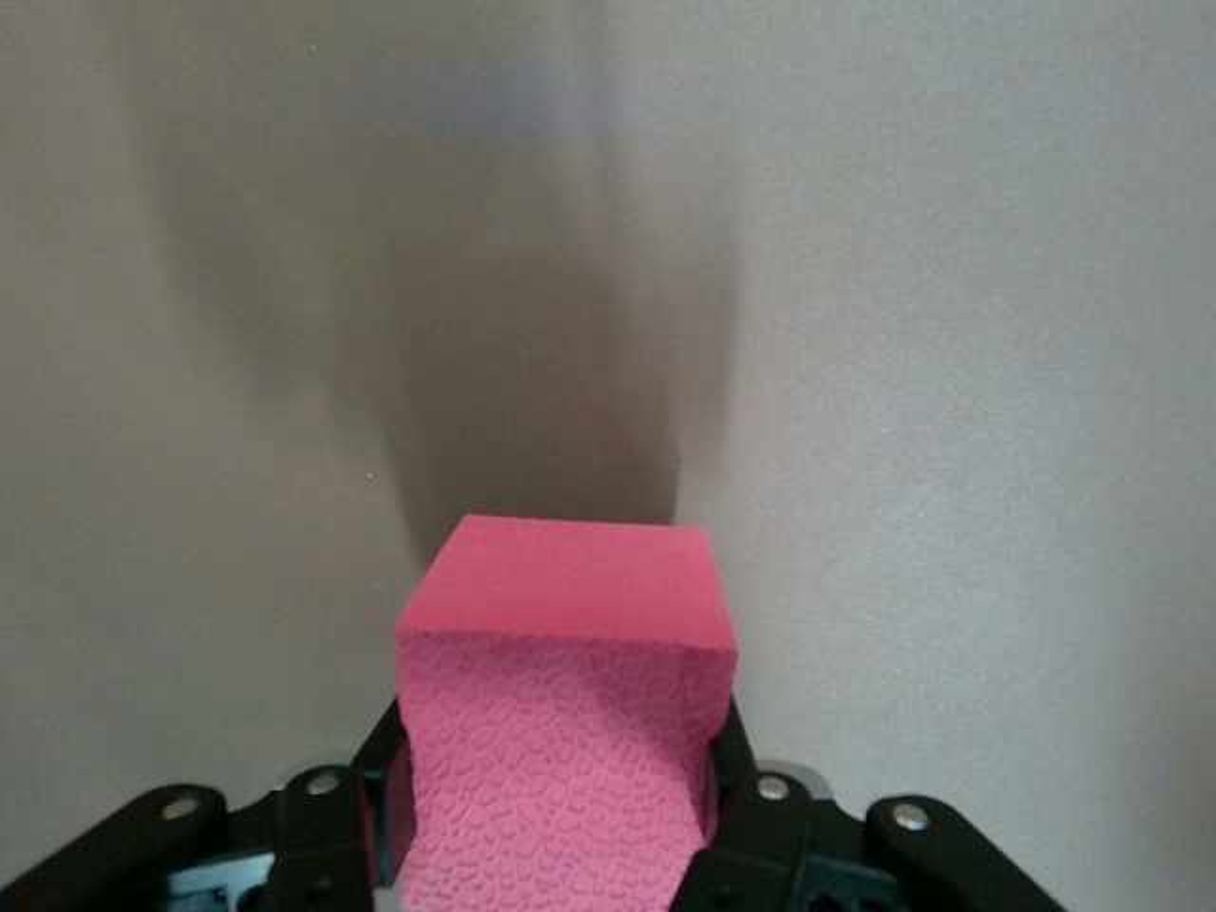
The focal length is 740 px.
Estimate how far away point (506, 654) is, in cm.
12.5
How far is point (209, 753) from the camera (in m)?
0.257
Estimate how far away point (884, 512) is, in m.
0.193
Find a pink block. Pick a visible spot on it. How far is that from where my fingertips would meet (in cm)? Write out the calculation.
Where the fingertips would meet: at (567, 742), depth ≈ 16.4 cm
Pink block: at (567, 650), depth ≈ 12.5 cm
Forward = object depth − fingertip depth = 12.5 − 16.4 = -3.9 cm
Right of the fingertips ≈ 0.2 cm
Down from the fingertips ≈ -3.1 cm
Straight-line distance = √(forward² + right² + down²) = √((-3.9)² + 0.2² + (-3.1)²) = 5.0 cm
